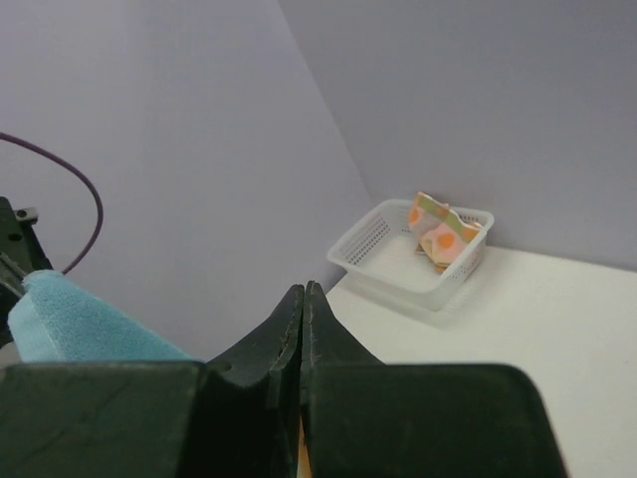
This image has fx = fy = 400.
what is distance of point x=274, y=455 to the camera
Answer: 6.5 centimeters, roughly.
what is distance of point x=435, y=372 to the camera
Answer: 3.3 centimeters, roughly.
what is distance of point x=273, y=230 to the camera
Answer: 97.7 centimeters, roughly.
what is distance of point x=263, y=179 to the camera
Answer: 93.7 centimeters, roughly.
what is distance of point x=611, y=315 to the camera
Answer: 65.9 centimeters, roughly.
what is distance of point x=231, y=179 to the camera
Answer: 88.9 centimeters, roughly.
